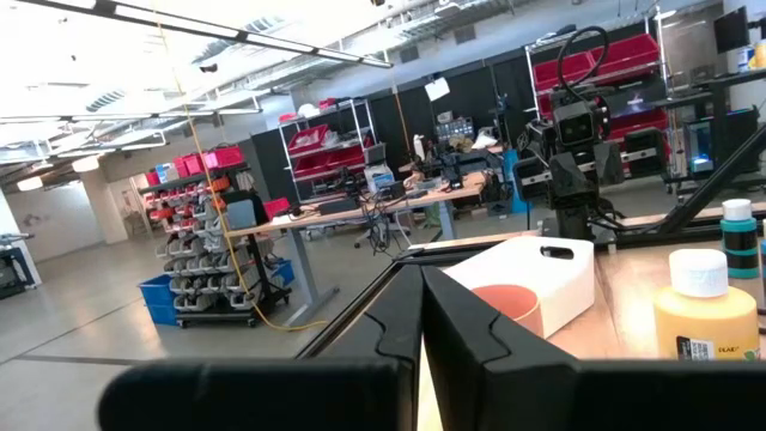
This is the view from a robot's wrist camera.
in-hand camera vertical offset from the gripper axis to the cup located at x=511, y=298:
125 millimeters down
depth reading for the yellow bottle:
221 millimeters
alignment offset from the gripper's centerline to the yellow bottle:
174 millimeters to the right and 72 millimeters down
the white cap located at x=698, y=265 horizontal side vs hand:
right
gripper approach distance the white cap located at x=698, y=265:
108 millimeters
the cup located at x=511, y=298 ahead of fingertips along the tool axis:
197 millimeters
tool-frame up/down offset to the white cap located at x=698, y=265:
48 millimeters down
